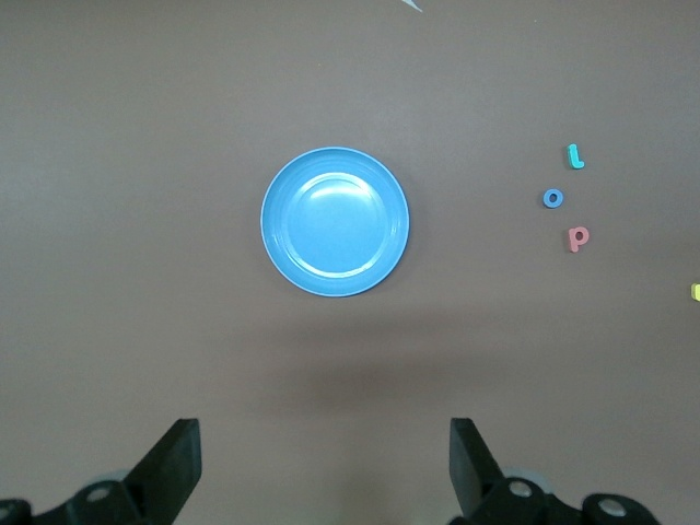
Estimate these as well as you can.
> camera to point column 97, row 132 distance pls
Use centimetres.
about 58.9 cm
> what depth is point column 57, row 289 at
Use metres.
about 0.620 m
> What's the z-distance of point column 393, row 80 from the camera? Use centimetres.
about 55.5 cm
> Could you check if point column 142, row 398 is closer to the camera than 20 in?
no
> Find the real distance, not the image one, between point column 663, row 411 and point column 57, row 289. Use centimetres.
about 88.5 cm
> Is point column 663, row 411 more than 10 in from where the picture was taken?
yes
